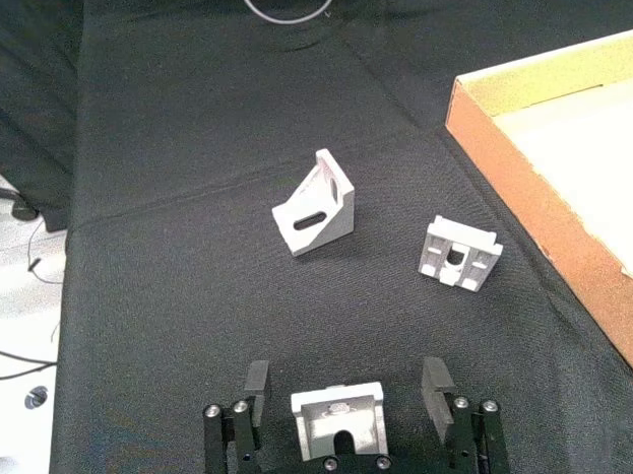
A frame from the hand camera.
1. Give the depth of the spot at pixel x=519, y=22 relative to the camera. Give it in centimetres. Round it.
Estimated at 36 cm.
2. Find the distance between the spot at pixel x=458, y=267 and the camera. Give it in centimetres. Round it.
That's 21 cm.
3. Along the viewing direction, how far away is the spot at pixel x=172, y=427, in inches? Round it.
7 in from the camera.
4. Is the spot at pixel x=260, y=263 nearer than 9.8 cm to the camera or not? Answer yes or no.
No
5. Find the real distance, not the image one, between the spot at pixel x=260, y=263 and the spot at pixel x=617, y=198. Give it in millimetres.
Somewhere around 222 mm.
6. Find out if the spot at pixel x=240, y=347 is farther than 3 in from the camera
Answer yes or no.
Yes
